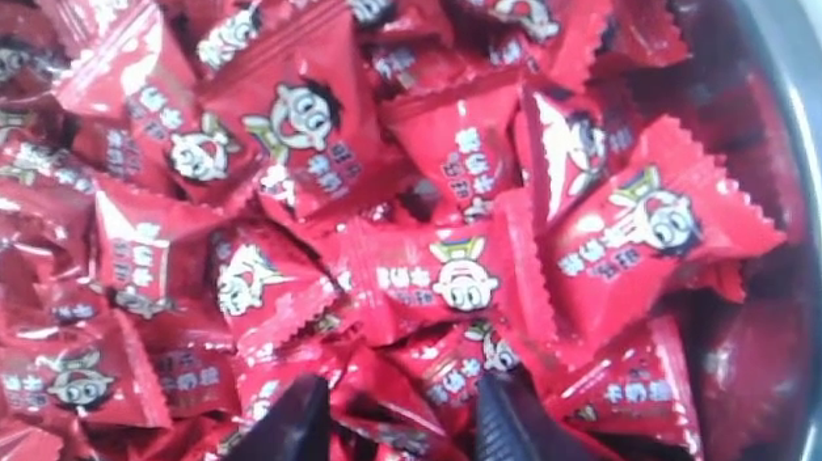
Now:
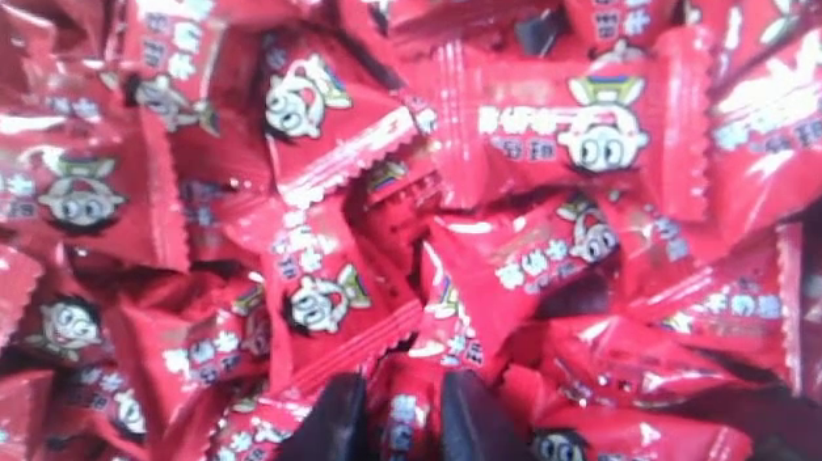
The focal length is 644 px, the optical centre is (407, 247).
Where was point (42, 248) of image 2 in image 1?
[61, 424]
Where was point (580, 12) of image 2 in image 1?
[439, 182]
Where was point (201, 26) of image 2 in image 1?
[151, 247]
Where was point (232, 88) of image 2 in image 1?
[185, 283]
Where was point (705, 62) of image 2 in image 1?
[528, 217]
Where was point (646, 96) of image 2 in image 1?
[488, 250]
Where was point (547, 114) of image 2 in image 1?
[420, 271]
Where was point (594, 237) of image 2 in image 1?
[503, 350]
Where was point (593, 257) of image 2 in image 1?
[506, 366]
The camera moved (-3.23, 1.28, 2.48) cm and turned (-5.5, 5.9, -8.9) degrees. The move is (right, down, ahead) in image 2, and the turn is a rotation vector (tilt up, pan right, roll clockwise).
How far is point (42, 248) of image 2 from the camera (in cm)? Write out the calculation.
Same point in image 1: (61, 424)
Lens distortion: small
Corrected for the turn = (61, 424) rotated by (5.5, -5.9, 8.9) degrees = (-42, 306)
Disparity in x = -42 - 42 = -84 px
Pixels from centre = -42 - 407 = -449 px
Depth = (focal length × move right - pixels from centre × move ahead) / disparity = (644 × (-3.23) - (-449) × 2.48) / (-84) = (-2080.12 - (-1113.52)) / (-84) = -966.6 / (-84) = 11.5 cm
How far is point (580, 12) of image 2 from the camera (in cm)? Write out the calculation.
Same point in image 1: (439, 182)
Lens distortion: small
Corrected for the turn = (439, 182) rotated by (5.5, -5.9, 8.9) degrees = (387, 120)
Disparity in x = 387 - 580 = -193 px
Pixels from centre = 387 - 407 = -20 px
Depth = (focal length × move right - pixels from centre × move ahead) / disparity = (644 × (-3.23) - (-20) × 2.48) / (-193) = (-2080.12 - (-49.6)) / (-193) = -2030.52 / (-193) = 10.5 cm
